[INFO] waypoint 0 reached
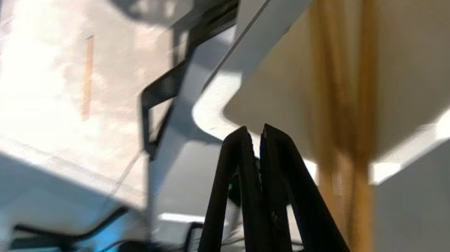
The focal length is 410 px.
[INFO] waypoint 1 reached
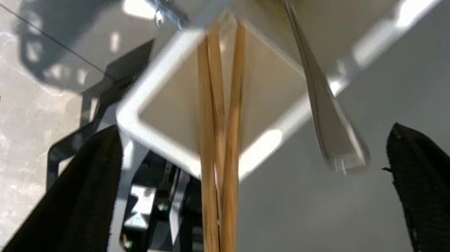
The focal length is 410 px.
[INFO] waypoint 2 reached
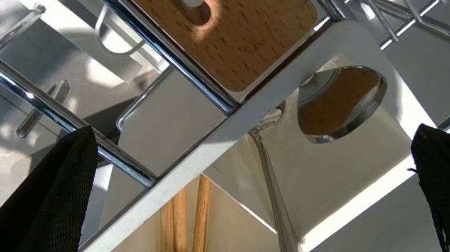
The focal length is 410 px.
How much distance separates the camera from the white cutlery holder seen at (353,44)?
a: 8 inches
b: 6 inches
b
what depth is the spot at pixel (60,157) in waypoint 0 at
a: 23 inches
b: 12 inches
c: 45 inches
c
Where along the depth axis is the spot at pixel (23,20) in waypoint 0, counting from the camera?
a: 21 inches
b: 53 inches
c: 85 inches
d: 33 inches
d
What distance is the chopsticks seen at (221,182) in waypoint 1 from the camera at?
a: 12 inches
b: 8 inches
b
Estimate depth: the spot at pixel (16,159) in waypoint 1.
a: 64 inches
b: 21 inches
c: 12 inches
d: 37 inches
d
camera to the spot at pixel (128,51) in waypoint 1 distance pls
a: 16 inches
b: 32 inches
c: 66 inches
b
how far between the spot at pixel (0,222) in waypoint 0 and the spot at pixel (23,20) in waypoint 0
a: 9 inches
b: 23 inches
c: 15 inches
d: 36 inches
d
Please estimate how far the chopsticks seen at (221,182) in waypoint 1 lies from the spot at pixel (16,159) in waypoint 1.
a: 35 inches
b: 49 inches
a
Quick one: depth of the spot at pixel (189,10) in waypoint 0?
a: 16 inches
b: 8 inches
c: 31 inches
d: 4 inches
c
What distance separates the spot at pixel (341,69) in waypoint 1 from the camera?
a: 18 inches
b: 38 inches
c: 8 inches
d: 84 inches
c
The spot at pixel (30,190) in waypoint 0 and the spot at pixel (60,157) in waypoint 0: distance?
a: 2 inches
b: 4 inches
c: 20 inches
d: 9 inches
d
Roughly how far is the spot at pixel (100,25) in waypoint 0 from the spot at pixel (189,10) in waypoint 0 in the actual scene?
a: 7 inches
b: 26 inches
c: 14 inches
a
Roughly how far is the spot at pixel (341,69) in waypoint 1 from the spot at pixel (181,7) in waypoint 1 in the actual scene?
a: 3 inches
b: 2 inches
a
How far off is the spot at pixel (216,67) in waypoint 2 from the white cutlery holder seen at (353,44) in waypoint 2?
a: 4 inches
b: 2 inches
b
